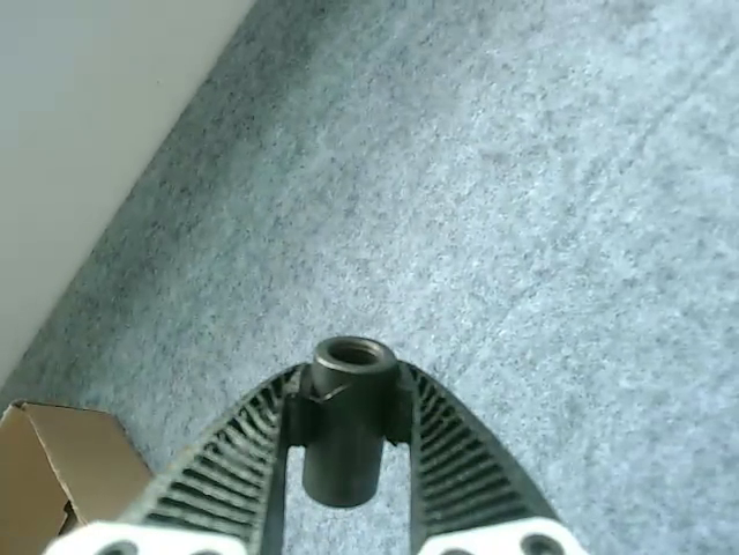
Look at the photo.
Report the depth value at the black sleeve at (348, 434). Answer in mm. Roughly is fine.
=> approximately 113 millimeters
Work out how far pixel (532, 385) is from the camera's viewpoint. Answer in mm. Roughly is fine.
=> approximately 180 millimeters
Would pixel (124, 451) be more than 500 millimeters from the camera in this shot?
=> no
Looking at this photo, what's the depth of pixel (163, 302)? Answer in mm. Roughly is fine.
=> approximately 322 millimeters
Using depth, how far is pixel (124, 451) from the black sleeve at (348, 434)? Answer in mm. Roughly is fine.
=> approximately 224 millimeters
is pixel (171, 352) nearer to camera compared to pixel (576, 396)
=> no
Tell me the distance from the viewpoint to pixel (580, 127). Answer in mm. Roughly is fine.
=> approximately 202 millimeters
